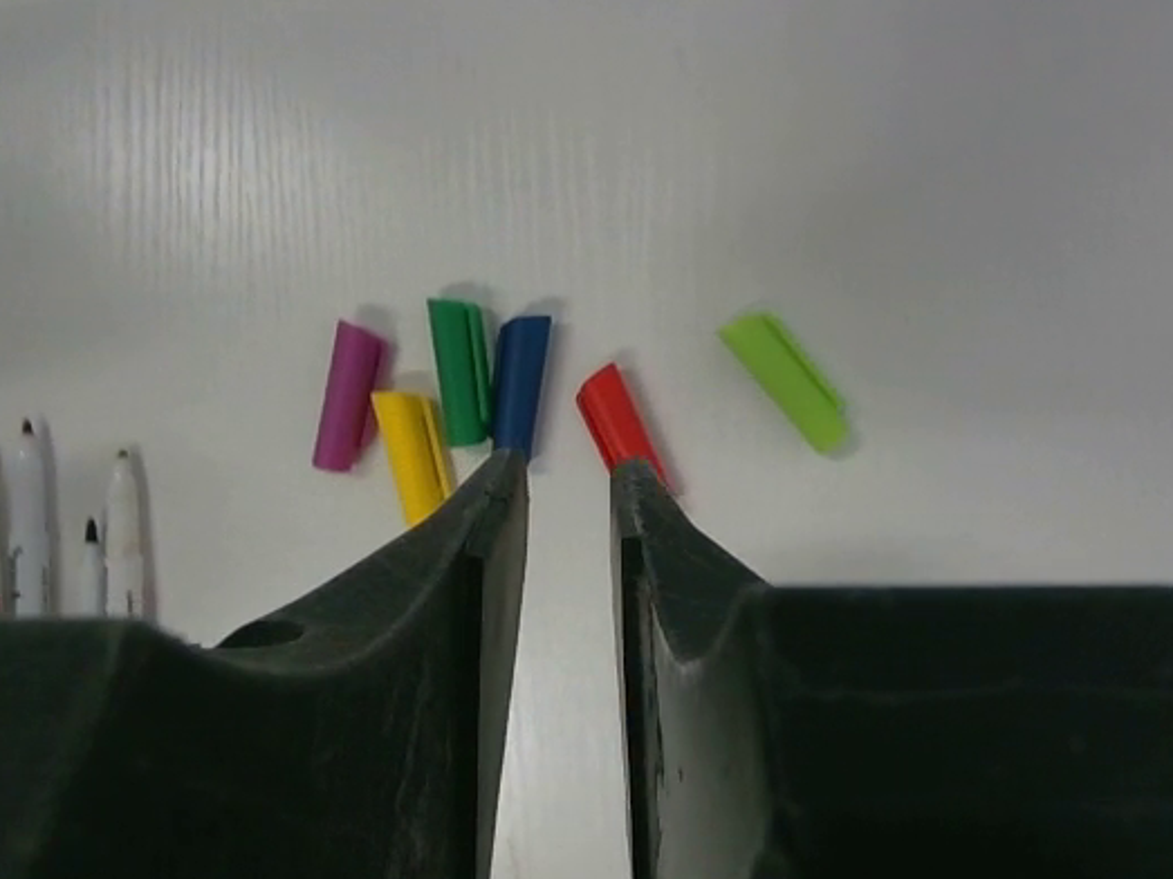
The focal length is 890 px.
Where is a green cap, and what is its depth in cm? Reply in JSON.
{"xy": [756, 337], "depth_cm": 23.1}
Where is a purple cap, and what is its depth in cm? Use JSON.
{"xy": [357, 353], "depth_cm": 24.3}
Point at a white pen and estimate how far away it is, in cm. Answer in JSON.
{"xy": [30, 539], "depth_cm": 25.8}
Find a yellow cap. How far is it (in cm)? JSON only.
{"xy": [402, 413], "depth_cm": 24.2}
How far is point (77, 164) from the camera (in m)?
0.26
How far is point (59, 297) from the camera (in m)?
0.26
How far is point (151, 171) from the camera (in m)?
0.26
